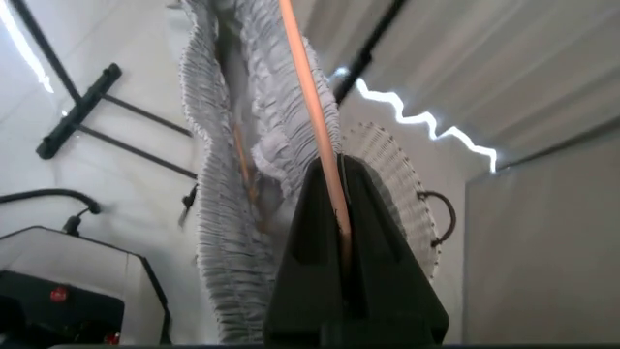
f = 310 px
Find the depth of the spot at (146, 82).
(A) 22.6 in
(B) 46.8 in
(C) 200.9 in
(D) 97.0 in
(B) 46.8 in

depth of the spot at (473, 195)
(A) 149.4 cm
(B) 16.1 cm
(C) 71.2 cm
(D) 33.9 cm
(A) 149.4 cm

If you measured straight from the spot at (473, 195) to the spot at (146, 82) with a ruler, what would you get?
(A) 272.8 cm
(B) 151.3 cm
(B) 151.3 cm

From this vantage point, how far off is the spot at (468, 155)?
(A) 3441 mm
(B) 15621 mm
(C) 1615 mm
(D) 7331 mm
(C) 1615 mm

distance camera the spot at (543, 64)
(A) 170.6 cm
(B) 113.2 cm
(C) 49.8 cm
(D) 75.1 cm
(B) 113.2 cm

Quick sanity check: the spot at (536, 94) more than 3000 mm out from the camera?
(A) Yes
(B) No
(B) No

